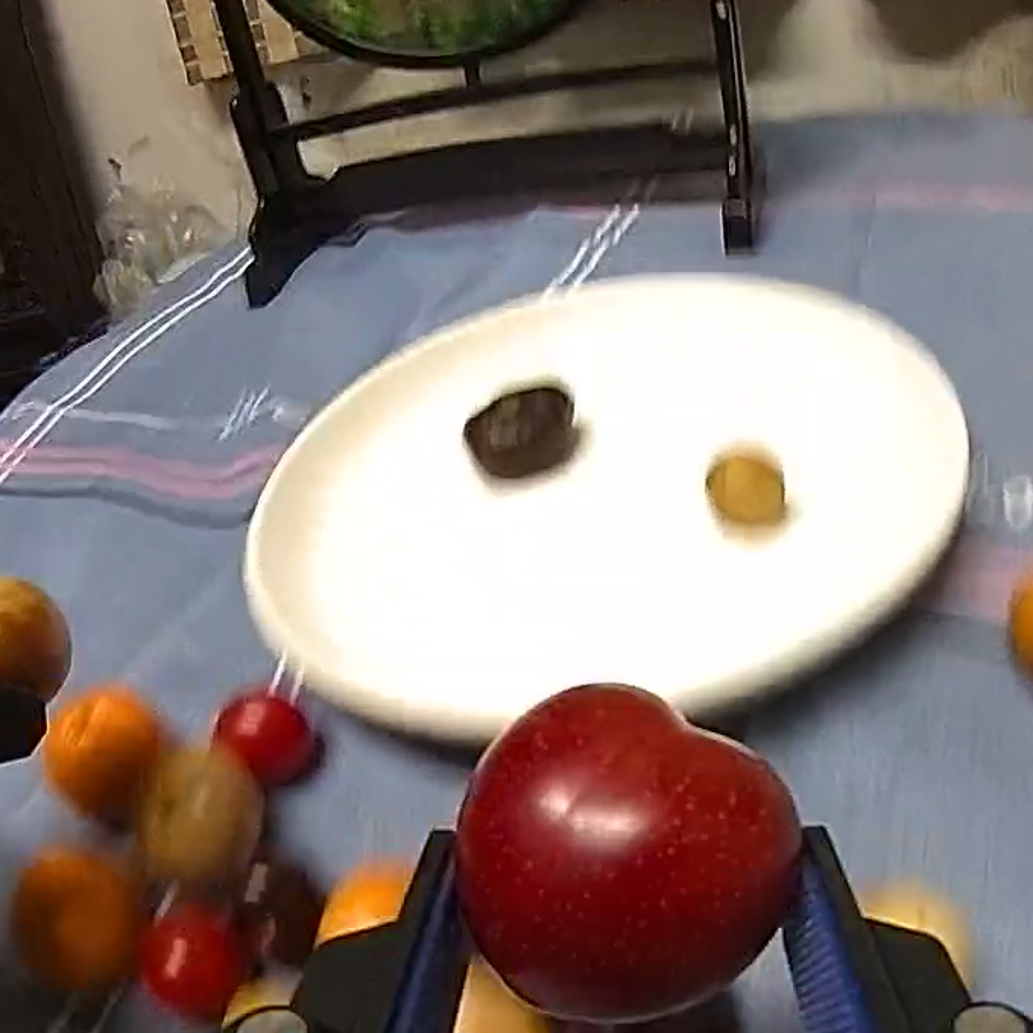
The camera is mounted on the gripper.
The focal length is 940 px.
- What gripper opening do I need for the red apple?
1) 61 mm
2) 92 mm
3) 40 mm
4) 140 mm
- 3)
